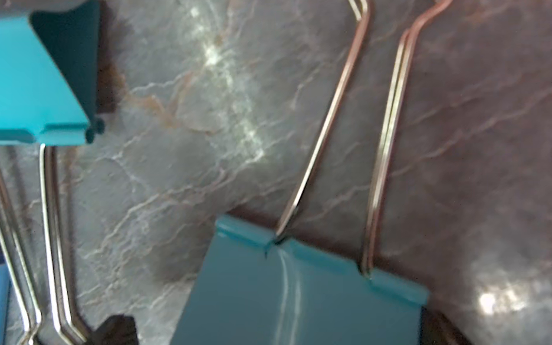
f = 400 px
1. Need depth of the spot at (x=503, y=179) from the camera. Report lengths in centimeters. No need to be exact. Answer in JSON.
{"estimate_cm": 9}
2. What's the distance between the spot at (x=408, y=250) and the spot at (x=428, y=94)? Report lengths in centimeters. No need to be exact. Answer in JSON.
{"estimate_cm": 3}
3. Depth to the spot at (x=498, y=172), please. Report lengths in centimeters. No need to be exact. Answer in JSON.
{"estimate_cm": 9}
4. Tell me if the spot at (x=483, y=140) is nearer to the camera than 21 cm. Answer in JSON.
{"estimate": true}
